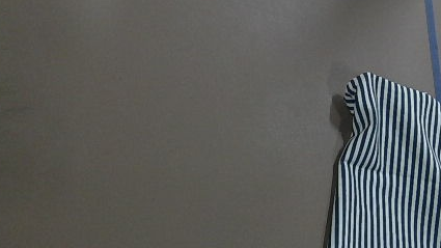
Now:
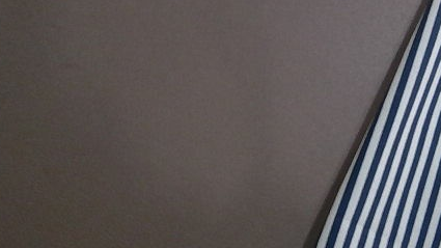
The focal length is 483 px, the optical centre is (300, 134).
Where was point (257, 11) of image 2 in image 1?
out of view
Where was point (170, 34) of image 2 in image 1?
out of view
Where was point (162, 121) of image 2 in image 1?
out of view
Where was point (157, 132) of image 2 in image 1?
out of view
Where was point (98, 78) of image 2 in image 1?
out of view
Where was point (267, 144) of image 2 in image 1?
out of view
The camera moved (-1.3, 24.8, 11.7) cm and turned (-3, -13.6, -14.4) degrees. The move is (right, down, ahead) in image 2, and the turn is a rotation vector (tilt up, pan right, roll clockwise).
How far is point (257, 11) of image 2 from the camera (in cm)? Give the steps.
Same point in image 1: out of view, so can't triangulate
Depth ≈ 20.1 cm
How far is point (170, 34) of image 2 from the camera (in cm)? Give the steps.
Same point in image 1: out of view, so can't triangulate
Depth ≈ 19.0 cm
